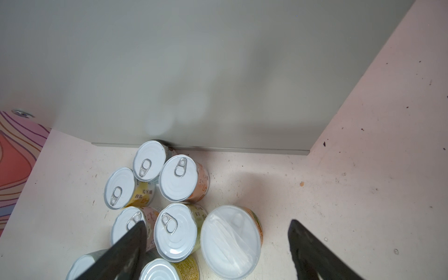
Based on this wrist cam shot, is the silver-lidded can at pixel (x=153, y=154) left of where the TCP is now? True or false?
True
How far in front of the end effector tip, along its axis, is the silver-lidded can at pixel (x=153, y=154)?
About 20.0 cm
